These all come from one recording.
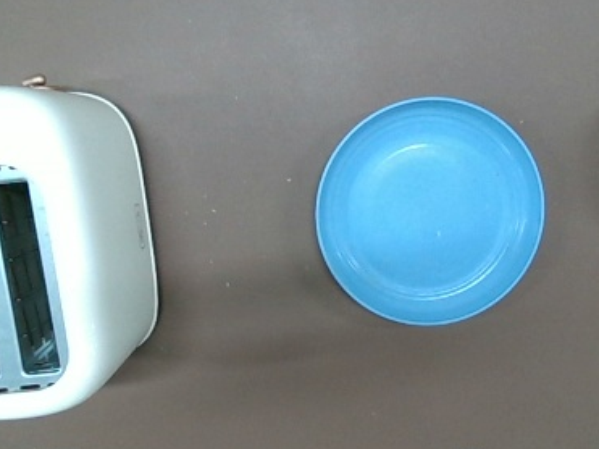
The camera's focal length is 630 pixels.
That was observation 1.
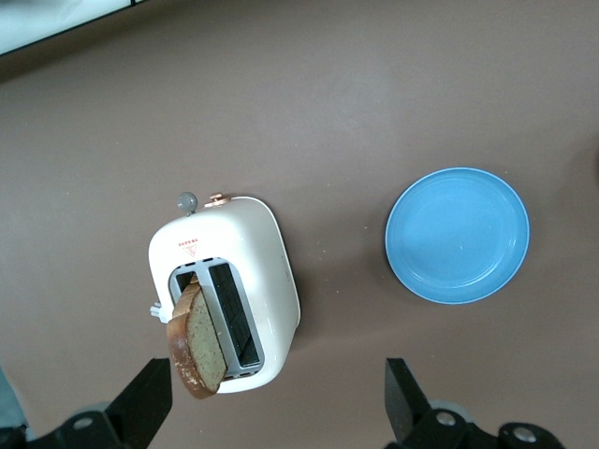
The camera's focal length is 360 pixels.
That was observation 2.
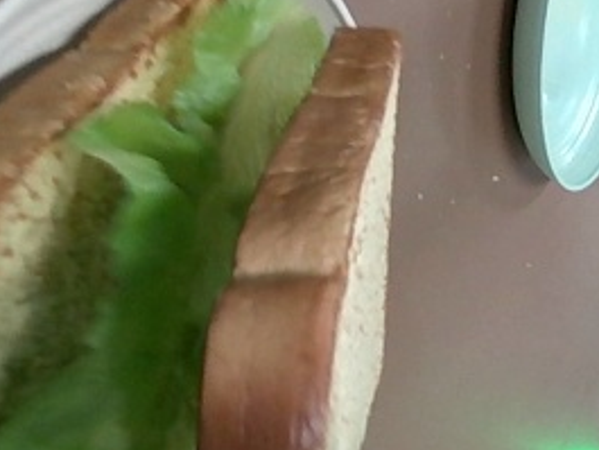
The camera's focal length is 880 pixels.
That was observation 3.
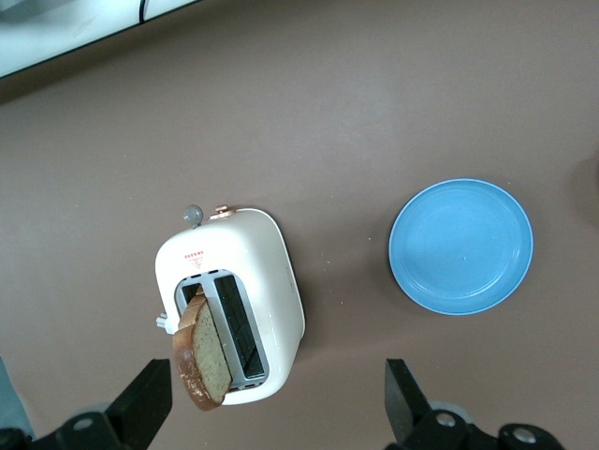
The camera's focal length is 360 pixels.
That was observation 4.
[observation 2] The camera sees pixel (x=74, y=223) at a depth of 596 mm.
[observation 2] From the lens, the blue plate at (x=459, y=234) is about 530 mm away.
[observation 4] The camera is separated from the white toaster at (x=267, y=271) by 436 mm.
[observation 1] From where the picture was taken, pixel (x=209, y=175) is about 560 mm away.
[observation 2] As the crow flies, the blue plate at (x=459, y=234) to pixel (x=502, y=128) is 160 mm.
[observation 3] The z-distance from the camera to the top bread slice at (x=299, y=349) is 128 mm.
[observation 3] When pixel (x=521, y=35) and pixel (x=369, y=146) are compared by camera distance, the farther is pixel (x=521, y=35).
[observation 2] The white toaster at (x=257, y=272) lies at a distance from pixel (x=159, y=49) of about 368 mm.
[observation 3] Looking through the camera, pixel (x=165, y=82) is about 211 mm away.
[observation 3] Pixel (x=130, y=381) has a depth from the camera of 185 mm.
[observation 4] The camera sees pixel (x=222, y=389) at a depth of 404 mm.
